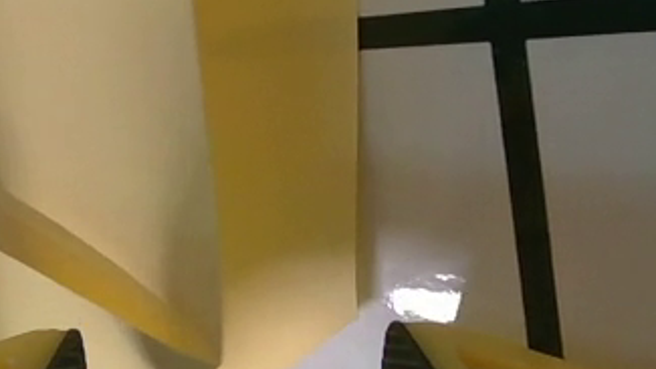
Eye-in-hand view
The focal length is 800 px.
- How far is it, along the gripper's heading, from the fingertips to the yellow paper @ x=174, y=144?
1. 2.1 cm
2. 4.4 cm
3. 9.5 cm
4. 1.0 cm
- 1. 2.1 cm
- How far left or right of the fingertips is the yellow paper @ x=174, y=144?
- Left: 0.8 cm.
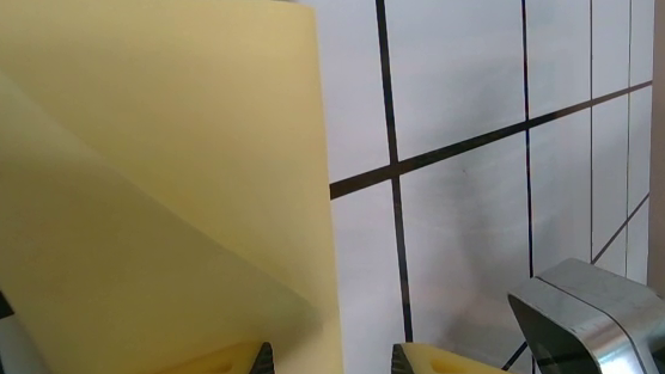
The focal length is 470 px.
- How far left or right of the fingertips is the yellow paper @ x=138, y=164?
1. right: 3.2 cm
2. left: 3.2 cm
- 2. left: 3.2 cm
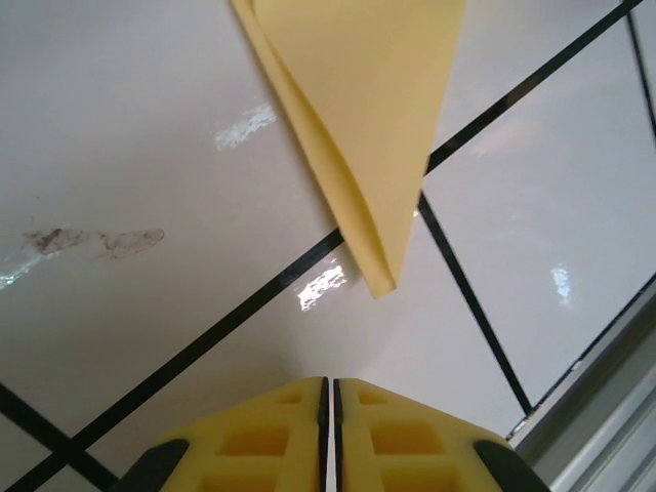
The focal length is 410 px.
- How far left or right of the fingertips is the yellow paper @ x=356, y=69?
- Right: 0.6 cm.
